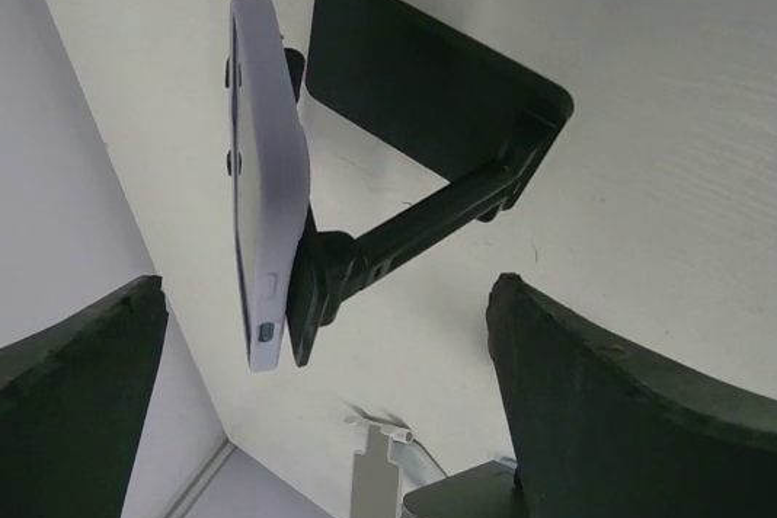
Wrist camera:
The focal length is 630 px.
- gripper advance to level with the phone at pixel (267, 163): 2.9 centimeters
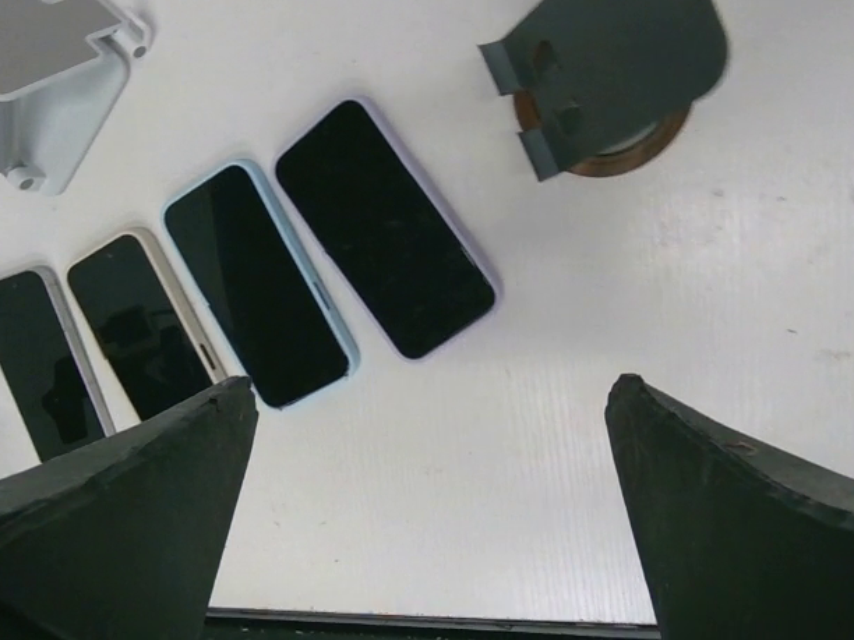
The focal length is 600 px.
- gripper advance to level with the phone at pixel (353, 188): 19.8 centimeters
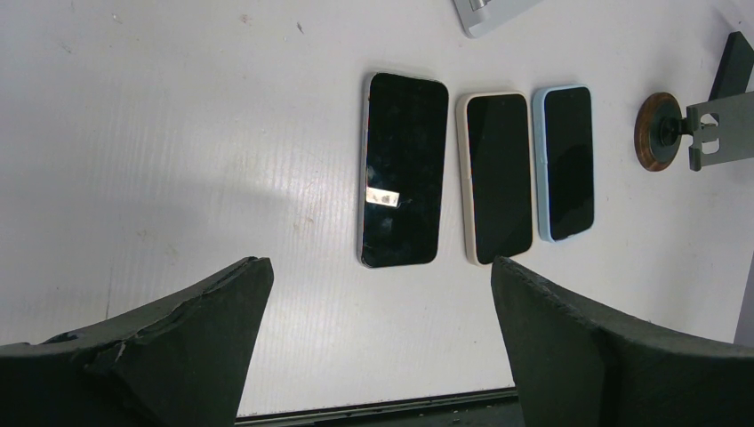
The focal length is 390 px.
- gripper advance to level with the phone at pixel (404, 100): 17.0 centimeters
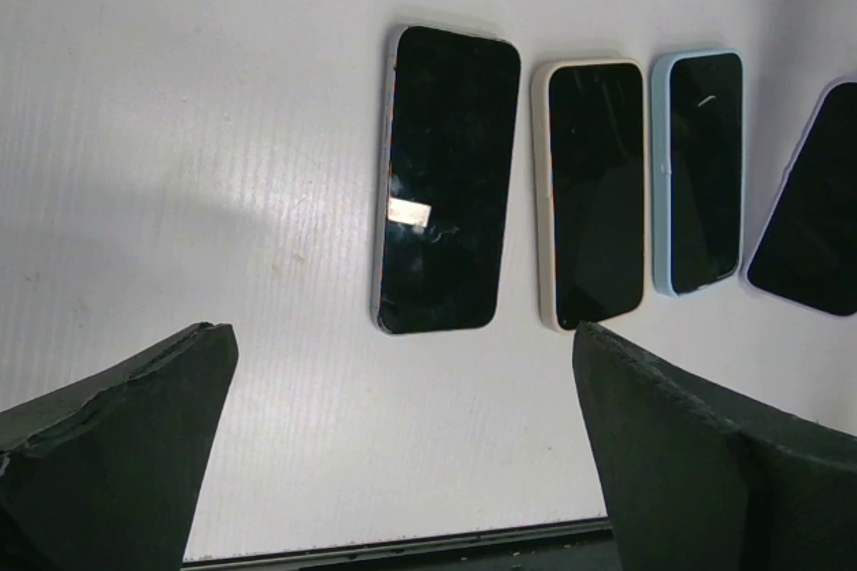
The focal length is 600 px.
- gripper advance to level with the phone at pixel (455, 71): 16.6 centimeters
